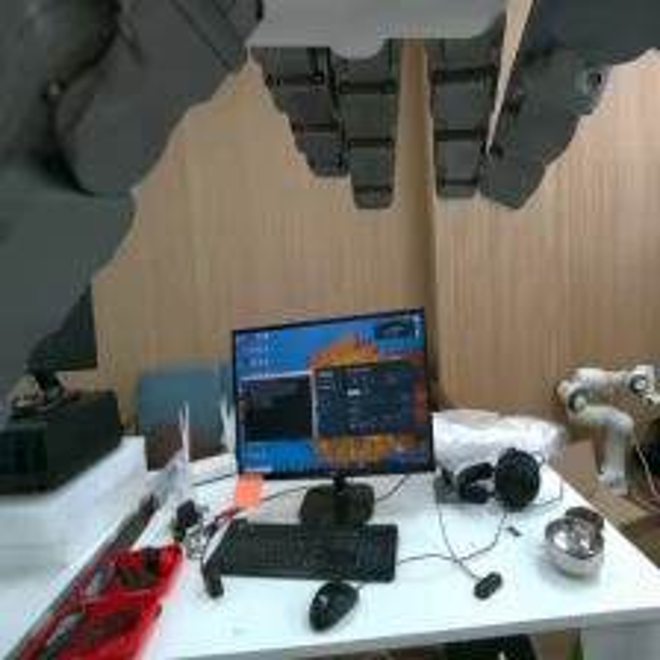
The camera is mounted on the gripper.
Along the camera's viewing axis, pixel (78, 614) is 84 centimeters out.
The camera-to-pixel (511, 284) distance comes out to 262 centimeters.
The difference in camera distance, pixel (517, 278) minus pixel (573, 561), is 183 centimeters.
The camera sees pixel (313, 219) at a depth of 274 centimeters.
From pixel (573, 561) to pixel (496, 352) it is 194 centimeters.
